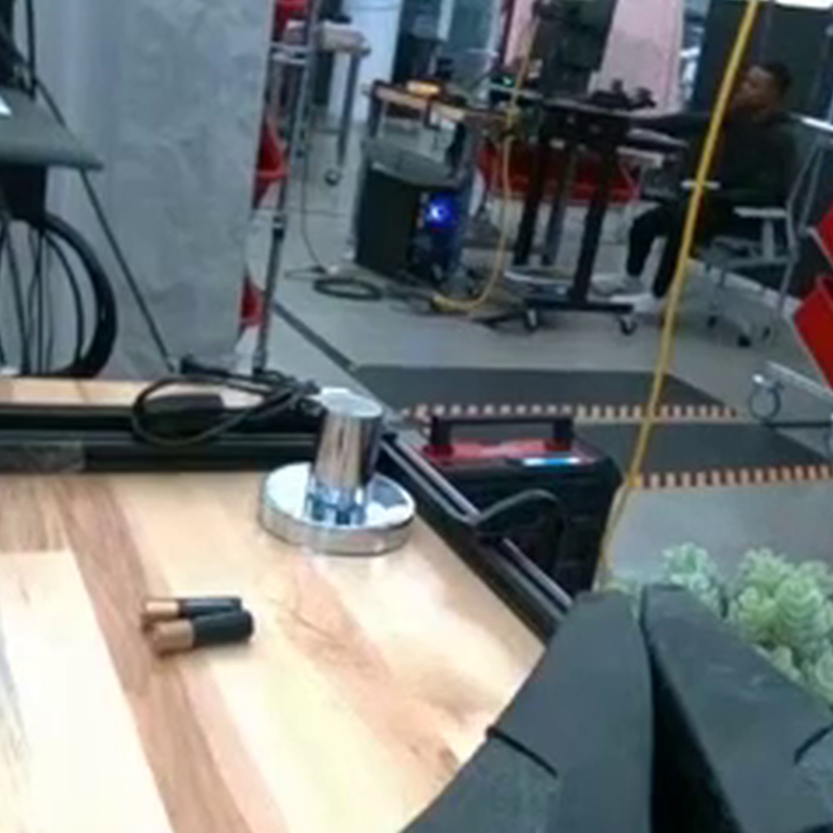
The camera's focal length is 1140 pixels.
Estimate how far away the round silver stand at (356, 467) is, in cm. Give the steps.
True span ≈ 9.1 cm
Edge pixels: (317, 547), (383, 415)
Span in the image = √((383 − 317)² + (547 − 415)²) = 148 px
Distance = focal length × true span / span in the image = 1140 × 9.1 / 148 = 70.1 cm
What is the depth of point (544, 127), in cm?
491.7
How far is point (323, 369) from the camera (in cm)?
376.2
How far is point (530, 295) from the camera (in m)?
5.104
